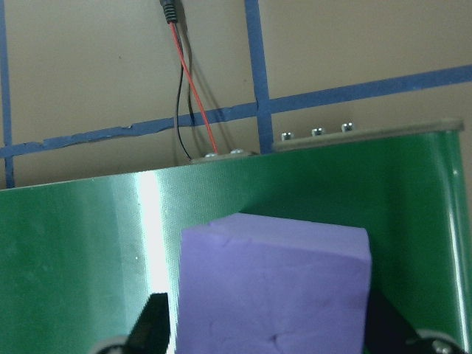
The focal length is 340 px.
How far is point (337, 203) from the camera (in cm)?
15.5
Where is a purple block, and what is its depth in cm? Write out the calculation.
Location: (276, 285)
Edges: (179, 283), (369, 283)
Apparent span = 369 - 179 = 190 px
Physical span ≈ 7.0 cm
Distance = focal length · physical span / apparent span = 340 · 7.0 / 190 = 12.5 cm
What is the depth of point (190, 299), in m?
0.13
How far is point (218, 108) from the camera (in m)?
0.25
